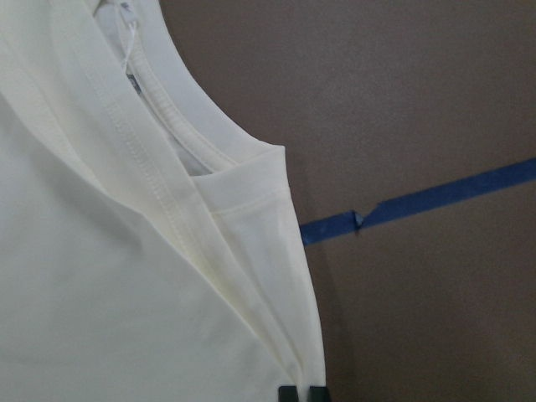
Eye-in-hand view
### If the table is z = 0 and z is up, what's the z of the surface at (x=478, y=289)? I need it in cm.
0.0 centimetres

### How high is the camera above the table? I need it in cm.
17.9 centimetres

